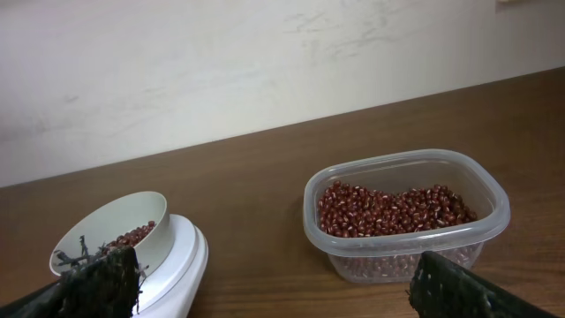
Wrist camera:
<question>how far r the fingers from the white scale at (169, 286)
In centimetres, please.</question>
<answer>23.5</answer>
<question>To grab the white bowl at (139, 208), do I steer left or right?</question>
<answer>left</answer>
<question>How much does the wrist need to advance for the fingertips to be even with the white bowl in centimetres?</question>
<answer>22.4</answer>
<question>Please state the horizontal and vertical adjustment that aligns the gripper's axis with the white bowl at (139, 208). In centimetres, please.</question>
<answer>left 17.5; down 13.2</answer>
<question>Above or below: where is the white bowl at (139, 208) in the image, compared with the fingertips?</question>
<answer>above</answer>
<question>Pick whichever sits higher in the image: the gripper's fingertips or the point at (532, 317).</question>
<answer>the gripper's fingertips</answer>
